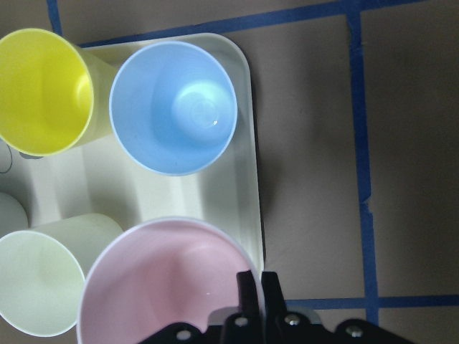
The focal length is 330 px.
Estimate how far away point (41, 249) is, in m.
0.267
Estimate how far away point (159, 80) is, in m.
0.232
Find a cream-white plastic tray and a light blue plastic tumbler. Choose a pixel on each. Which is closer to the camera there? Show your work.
Cream-white plastic tray: at (93, 177), depth: about 29.5 cm
Light blue plastic tumbler: at (174, 104), depth: about 26.7 cm
Comparison: 26.7 < 29.5
Closer: light blue plastic tumbler
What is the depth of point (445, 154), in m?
0.254
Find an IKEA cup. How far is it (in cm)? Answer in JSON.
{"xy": [46, 261], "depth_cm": 27.2}
